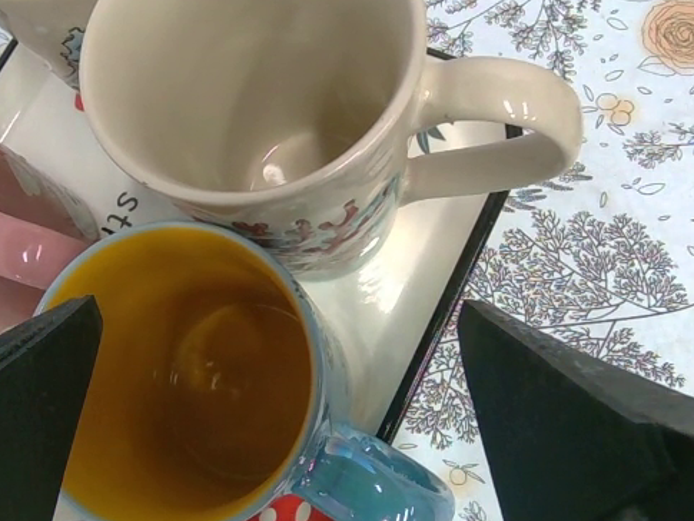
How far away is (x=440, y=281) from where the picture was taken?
275 millimetres

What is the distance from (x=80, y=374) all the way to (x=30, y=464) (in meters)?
0.028

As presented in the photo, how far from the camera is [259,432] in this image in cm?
25.8

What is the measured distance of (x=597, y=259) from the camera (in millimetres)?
277

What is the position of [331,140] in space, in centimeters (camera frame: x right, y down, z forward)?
(-0.8, -5.4, 27.7)

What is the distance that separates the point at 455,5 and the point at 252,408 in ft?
0.723

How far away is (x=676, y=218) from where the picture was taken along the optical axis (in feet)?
0.915

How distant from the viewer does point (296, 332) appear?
0.267 meters

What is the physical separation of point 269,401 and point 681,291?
17.9cm

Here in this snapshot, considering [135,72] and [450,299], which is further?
[450,299]

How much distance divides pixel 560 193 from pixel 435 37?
0.324ft

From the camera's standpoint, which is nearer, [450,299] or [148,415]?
[148,415]

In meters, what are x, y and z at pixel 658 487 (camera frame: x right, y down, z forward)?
(0.035, 0.026, 0.075)

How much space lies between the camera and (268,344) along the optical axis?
0.267 m

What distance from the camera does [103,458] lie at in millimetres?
183

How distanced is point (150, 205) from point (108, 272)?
12.5cm

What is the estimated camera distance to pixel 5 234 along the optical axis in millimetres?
181

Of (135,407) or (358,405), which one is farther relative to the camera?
(358,405)

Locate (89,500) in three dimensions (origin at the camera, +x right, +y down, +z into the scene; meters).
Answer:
(-0.069, 0.064, 0.160)

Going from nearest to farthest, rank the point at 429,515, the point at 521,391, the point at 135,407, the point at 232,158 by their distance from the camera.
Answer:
the point at 521,391 < the point at 429,515 < the point at 135,407 < the point at 232,158

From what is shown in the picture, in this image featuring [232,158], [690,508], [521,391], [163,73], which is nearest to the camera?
[690,508]

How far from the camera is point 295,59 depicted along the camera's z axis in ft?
0.747

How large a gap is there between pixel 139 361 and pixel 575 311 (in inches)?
7.13
